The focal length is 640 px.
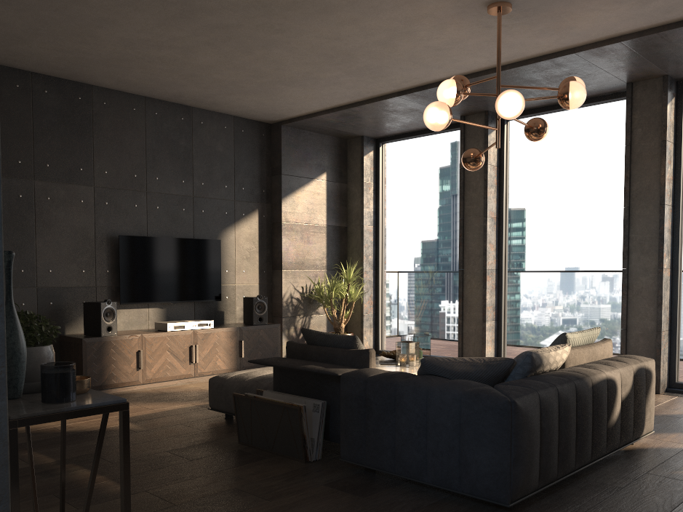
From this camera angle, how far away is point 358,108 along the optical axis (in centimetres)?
735

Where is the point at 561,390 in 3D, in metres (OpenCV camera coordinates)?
(1.14, 0.70, 3.28)

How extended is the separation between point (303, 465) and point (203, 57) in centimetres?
376

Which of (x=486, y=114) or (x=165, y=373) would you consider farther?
(x=486, y=114)

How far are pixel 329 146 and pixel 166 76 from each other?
288cm

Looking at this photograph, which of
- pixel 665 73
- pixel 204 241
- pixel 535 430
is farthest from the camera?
pixel 204 241

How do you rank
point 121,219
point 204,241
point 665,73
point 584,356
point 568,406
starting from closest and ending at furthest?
point 568,406 < point 584,356 < point 665,73 < point 121,219 < point 204,241

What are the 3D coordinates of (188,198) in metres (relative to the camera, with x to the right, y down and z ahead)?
(-1.75, -0.64, 7.40)

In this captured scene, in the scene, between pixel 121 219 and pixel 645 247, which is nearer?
pixel 645 247

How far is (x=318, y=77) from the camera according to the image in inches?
252

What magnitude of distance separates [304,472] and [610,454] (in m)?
1.83

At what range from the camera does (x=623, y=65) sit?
5862 mm

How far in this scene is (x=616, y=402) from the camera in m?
3.75

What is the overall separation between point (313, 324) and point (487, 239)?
2.56 metres

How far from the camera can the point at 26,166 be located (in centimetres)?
615

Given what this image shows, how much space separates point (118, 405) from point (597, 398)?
2823mm

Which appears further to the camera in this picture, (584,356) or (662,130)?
(662,130)

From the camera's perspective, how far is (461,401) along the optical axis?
3096 mm

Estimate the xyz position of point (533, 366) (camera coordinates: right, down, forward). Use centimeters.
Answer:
(104, 60, 345)

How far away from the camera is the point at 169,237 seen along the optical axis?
7112 mm

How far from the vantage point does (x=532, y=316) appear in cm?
731

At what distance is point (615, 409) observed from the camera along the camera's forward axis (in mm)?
3742

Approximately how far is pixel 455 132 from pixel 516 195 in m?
1.20
